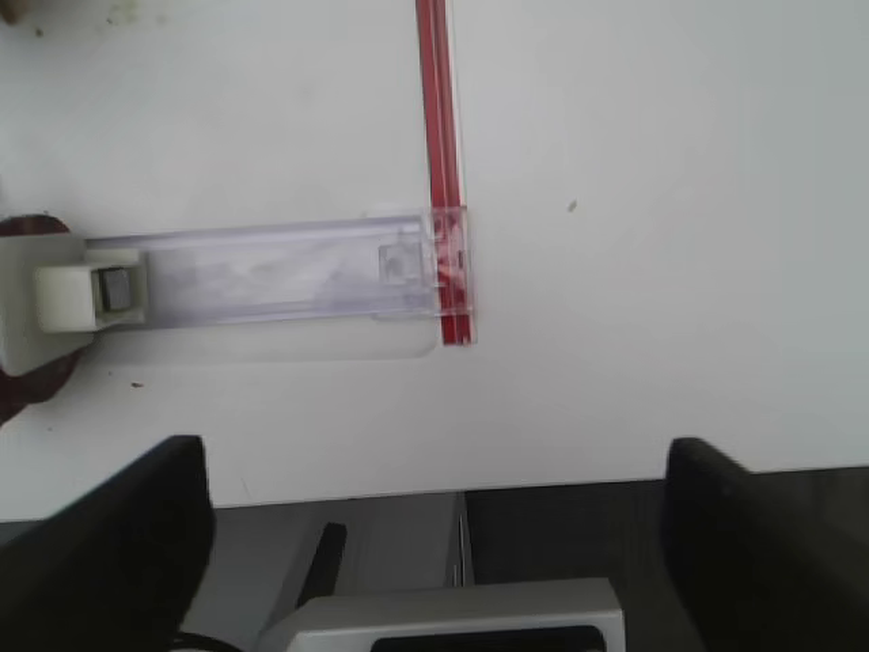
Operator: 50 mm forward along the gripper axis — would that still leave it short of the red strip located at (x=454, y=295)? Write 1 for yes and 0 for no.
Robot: 1
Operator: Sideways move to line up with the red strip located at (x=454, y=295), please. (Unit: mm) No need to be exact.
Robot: 7 right
